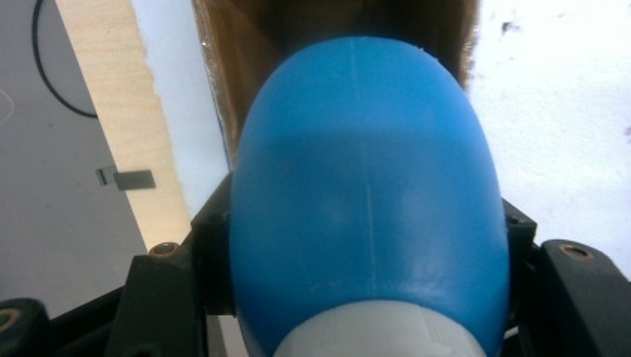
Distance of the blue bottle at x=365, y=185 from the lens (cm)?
From the lens, the blue bottle at x=365, y=185 is about 6.4 cm away.
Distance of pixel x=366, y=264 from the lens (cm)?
From the lens, pixel x=366, y=264 is about 6.0 cm away.
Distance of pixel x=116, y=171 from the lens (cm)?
From the lens, pixel x=116, y=171 is about 36.2 cm away.
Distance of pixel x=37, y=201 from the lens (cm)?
From the lens, pixel x=37, y=201 is about 119.6 cm away.
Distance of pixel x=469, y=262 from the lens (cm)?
From the lens, pixel x=469, y=262 is about 6.4 cm away.
